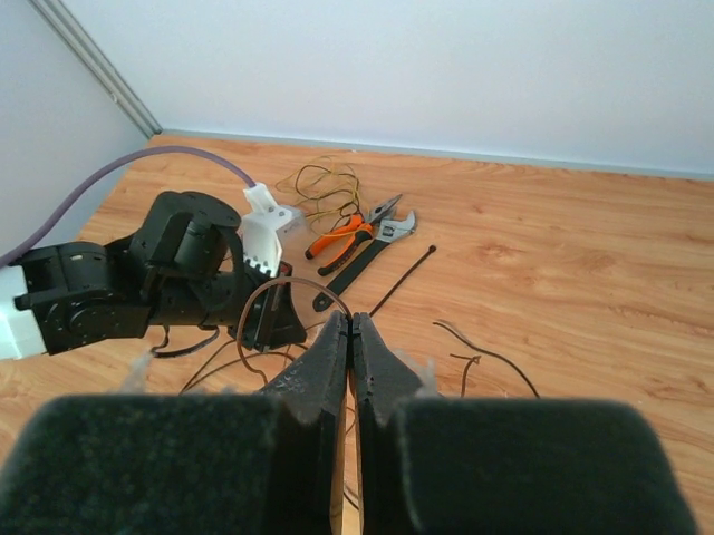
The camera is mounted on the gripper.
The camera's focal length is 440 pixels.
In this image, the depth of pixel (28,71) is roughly seven hundred thirty-four millimetres.
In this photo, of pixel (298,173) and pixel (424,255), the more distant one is pixel (298,173).
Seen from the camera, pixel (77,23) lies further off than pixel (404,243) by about one hundred sixty-eight millimetres.
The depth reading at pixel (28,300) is three hundred seven millimetres.
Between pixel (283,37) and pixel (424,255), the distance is three hundred seventy-two millimetres.
